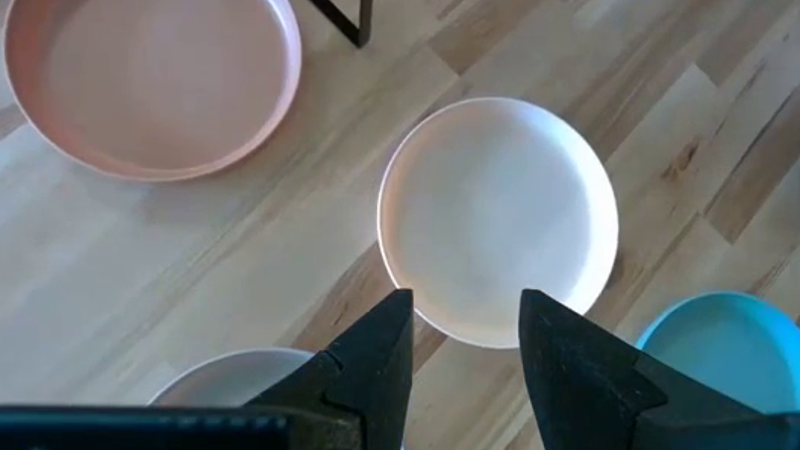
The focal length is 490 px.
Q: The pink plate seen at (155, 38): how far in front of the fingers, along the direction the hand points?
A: 27.6 cm
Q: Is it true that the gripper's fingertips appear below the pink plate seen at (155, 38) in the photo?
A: yes
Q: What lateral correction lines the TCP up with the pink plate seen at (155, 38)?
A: 20.7 cm to the left
